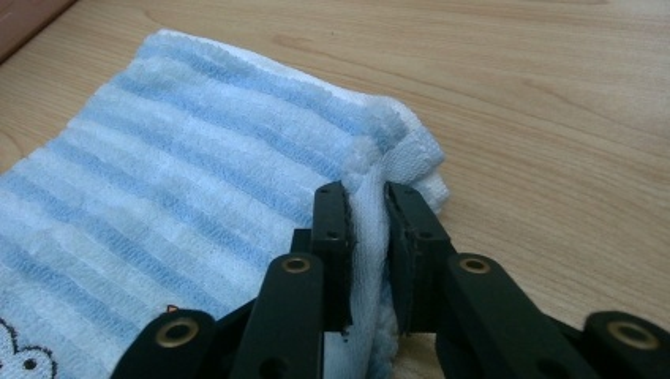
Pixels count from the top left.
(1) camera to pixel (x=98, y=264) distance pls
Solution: 0.105 metres
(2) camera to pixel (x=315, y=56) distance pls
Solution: 0.160 metres
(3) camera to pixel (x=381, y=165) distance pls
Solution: 0.093 metres
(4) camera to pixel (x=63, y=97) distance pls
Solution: 0.173 metres
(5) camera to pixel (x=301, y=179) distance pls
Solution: 0.103 metres
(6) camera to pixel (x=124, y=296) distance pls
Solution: 0.100 metres
